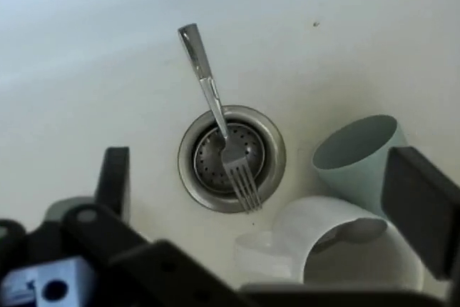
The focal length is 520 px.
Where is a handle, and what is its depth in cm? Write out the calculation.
Pixel: (188, 32)
Endpoints: (186, 25), (224, 140)
Size in the image = sqrt((224 - 186)^2 + (140 - 25)^2) = 121 px
Real size ≈ 12.5 cm
Depth = focal length * real size / size in the image = 520 * 12.5 / 121 = 53.7 cm
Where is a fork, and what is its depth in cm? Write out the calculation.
Pixel: (235, 165)
Endpoints: (185, 26), (252, 211)
Size in the image = sqrt((252 - 185)^2 + (211 - 26)^2) = 197 px
Real size ≈ 20.7 cm
Depth = focal length * real size / size in the image = 520 * 20.7 / 197 = 54.6 cm
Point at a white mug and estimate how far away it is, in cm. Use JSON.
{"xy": [331, 225], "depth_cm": 40.4}
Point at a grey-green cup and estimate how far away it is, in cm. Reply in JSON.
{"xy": [349, 155], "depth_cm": 51.4}
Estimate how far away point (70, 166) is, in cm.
52.4
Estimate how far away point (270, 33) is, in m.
0.535
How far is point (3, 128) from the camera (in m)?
0.511
